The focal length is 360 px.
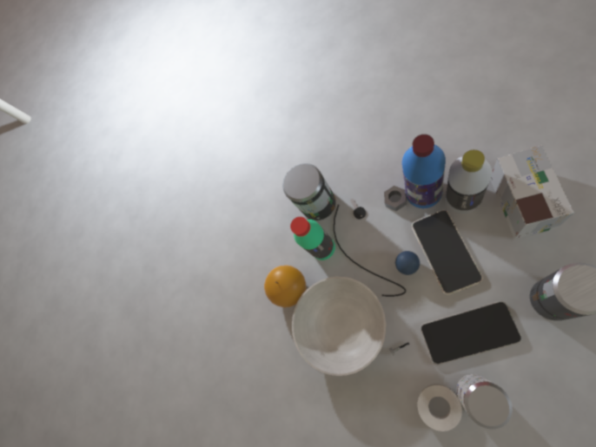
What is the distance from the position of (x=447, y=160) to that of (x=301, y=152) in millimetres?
296

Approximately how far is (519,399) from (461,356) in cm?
9.6

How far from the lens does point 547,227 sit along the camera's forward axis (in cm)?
55.0

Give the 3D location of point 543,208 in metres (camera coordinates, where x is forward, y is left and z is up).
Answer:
(0.513, -0.363, 0.022)

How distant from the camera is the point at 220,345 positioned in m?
0.697

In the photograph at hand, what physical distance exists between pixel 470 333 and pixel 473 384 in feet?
0.452

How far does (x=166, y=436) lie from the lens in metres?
0.675

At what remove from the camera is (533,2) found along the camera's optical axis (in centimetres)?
70.8

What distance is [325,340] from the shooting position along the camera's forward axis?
0.627 metres

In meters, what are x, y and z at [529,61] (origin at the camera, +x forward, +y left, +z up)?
(0.671, -0.441, 0.309)

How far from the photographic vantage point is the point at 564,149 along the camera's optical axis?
0.600 meters

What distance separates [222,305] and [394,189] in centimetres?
40.8

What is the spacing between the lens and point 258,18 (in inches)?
37.45

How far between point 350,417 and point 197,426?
0.961ft

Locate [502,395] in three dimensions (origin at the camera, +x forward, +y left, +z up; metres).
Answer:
(0.411, -0.246, -0.207)

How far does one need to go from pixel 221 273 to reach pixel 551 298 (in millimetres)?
576

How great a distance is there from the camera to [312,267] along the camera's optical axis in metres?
0.685

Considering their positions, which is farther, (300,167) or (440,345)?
(300,167)

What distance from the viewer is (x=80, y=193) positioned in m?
0.965
